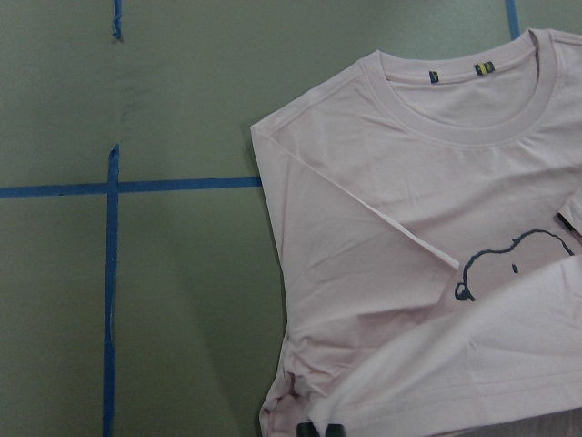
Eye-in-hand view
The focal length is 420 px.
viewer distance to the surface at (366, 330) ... 14.7 inches
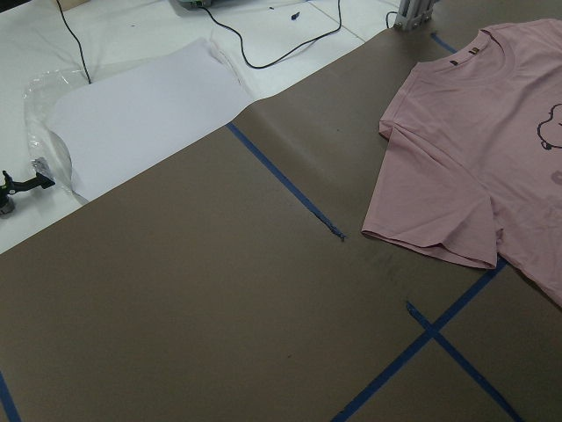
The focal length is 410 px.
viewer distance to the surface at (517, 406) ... 16.5 inches
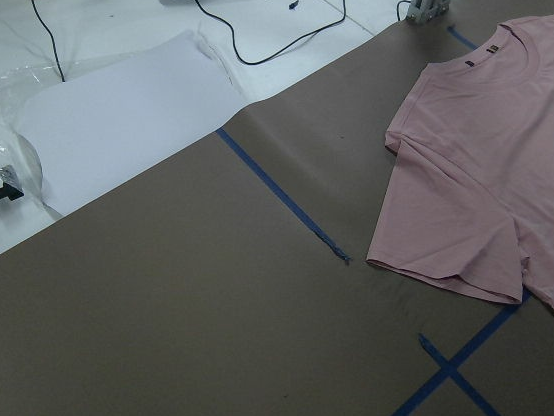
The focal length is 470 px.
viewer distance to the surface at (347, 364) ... 18.4 inches
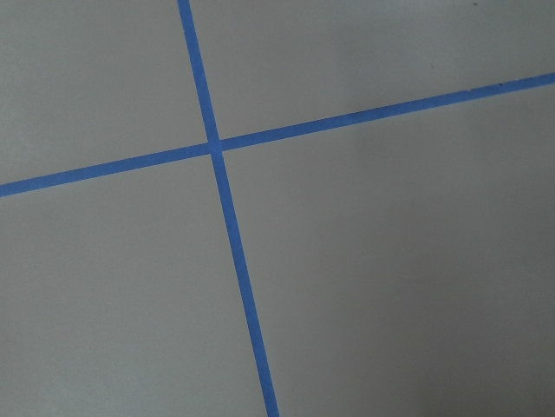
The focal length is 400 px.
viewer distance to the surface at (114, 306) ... 13.6 inches
